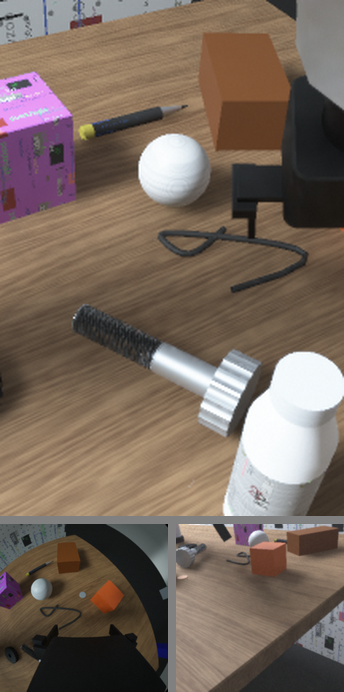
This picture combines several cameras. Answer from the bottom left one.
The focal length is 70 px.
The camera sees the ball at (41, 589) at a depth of 0.140 m.
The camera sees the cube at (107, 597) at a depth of 0.160 m.
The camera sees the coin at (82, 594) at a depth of 0.208 m.
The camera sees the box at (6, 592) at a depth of 0.104 m.
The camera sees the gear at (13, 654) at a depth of 0.114 m.
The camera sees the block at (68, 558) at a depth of 0.171 m.
